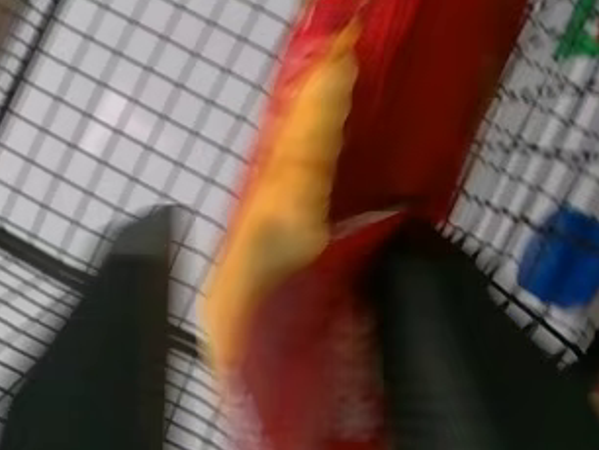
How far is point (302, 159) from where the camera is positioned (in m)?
0.08

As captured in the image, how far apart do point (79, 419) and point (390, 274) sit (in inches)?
1.45

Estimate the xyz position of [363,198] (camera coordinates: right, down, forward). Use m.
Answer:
(0.007, -0.003, 0.084)

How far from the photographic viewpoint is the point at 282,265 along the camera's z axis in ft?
0.26

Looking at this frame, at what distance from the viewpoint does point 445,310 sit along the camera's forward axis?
0.266 feet

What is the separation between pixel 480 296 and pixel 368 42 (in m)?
0.03

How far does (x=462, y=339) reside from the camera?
0.08 m

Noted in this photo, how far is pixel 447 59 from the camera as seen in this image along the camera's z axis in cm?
8.3

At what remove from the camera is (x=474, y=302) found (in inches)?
3.25

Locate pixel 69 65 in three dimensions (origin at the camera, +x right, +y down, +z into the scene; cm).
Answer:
(-9.0, -6.3, 29.4)

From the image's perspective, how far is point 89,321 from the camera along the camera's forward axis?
7.4cm

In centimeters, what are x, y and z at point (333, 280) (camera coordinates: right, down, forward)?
(0.3, 0.6, 8.1)

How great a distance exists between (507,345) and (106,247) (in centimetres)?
4.7

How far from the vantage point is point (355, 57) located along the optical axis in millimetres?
79

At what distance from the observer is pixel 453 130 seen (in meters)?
0.09
